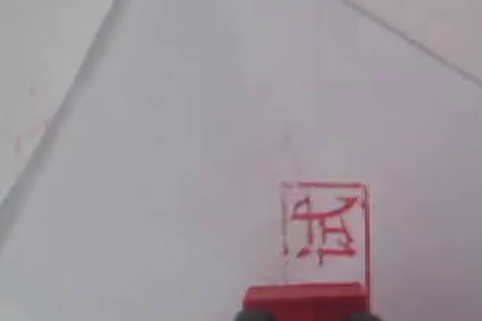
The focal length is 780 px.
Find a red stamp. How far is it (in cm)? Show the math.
Pixel: (324, 215)
Opposite edges: (282, 234), (369, 234)
Apparent size = 369 - 282 = 87 px
Real size ~ 1.9 cm
Distance = focal length * real size / apparent size = 780 * 1.9 / 87 = 17.0 cm
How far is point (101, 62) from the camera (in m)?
0.175
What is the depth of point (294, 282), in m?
0.167
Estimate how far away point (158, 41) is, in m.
0.170
